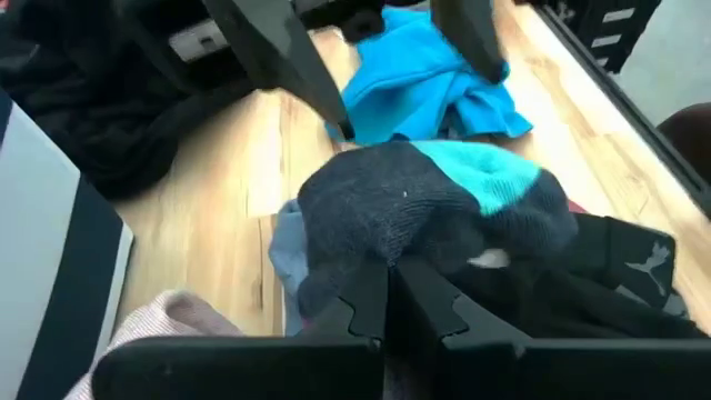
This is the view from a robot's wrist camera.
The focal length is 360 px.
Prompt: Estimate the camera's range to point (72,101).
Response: 362 mm.

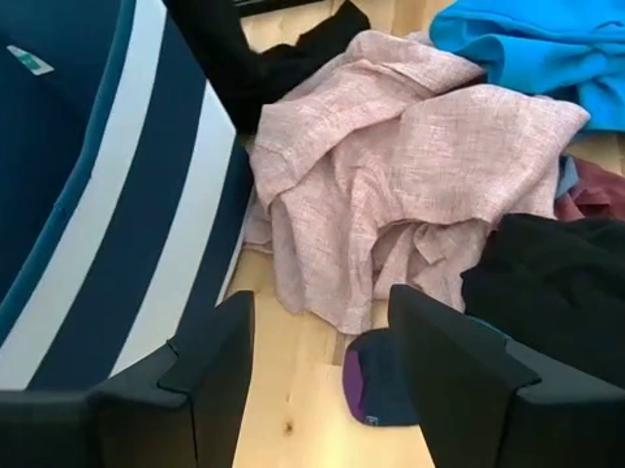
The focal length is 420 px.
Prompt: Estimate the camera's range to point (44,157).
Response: 464 mm.

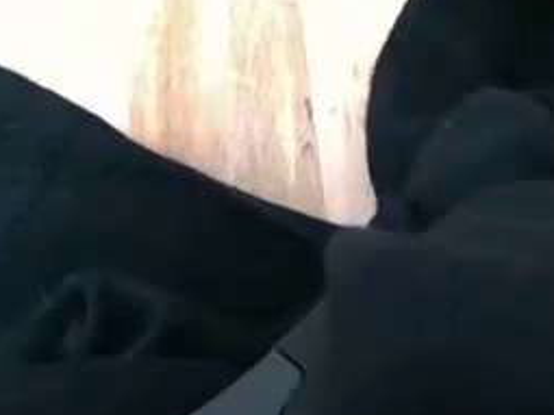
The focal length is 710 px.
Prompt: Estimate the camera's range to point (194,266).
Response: 142 mm.

